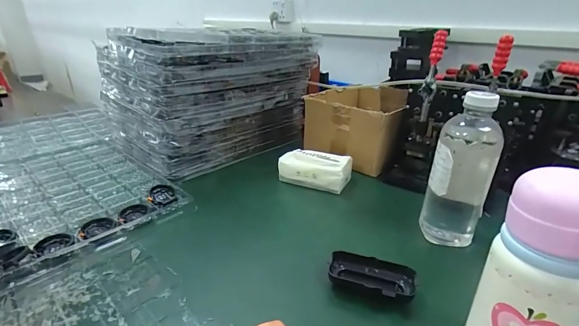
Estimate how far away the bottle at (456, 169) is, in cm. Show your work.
Edges: (486, 92), (441, 245)
Actual size ≈ 23.9 cm
Size in pixels = √((486 − 441)² + (245 − 92)²) = 159 px
Focal length ≈ 310 px
Distance = focal length × actual size / size in pixels = 310 × 23.9 / 159 = 46.6 cm
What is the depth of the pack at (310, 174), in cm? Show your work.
Edges: (278, 164), (351, 176)
Actual size ≈ 16.1 cm
Size in pixels = √((351 − 278)² + (176 − 164)²) = 74 px
Distance = focal length × actual size / size in pixels = 310 × 16.1 / 74 = 67.4 cm
